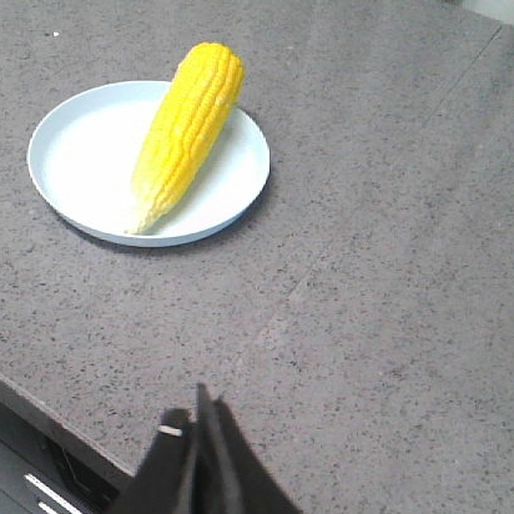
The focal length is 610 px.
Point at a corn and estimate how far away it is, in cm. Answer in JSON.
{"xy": [193, 111], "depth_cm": 45.0}
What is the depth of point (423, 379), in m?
0.379
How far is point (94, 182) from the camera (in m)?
0.469
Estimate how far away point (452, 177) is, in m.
0.501
